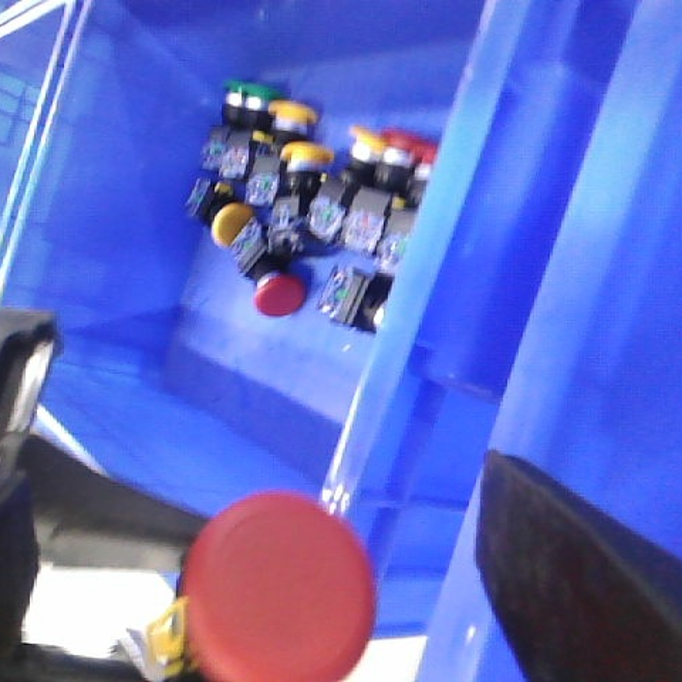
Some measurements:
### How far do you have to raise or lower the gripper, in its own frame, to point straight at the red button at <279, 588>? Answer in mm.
Down by 20 millimeters.

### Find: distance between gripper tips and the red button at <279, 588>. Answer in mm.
22 millimeters.

